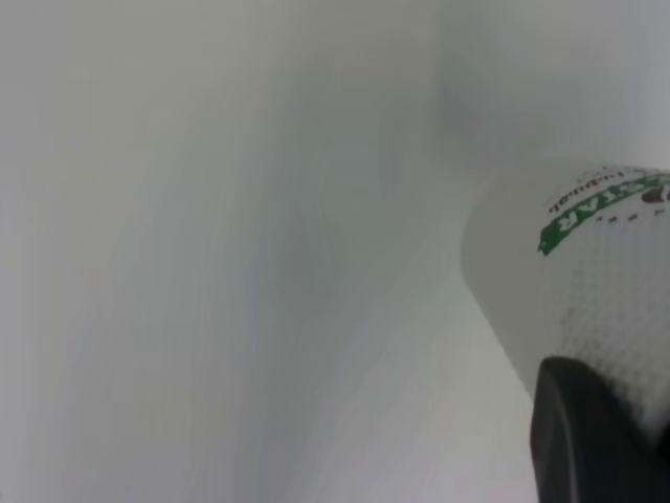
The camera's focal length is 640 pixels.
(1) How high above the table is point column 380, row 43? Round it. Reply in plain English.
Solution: Its height is 0.00 meters.
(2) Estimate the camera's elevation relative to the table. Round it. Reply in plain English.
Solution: The camera is at 0.31 meters.
